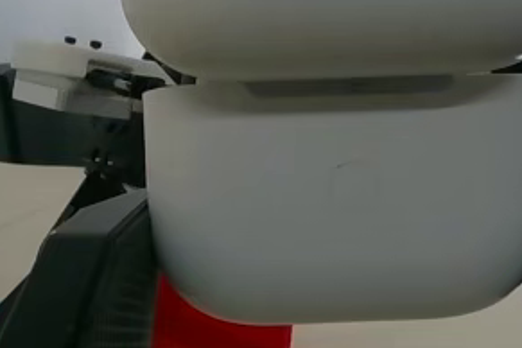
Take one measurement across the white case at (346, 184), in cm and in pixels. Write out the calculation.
Real span ≈ 2.8 cm
Edge pixels: (344, 94), (350, 320)
Span in pixels = √((350 - 344)² + (320 - 94)²) = 226 px
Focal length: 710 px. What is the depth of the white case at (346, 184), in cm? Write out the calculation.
Depth = focal length × real span / span in pixels = 710 × 2.8 / 226 = 8.8 cm
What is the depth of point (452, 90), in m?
0.09
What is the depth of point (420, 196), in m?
0.09
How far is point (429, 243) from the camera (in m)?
0.09
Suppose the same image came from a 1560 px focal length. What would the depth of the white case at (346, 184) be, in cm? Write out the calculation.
Depth = focal length × real span / span in pixels = 1560 × 2.8 / 226 = 19.3 cm
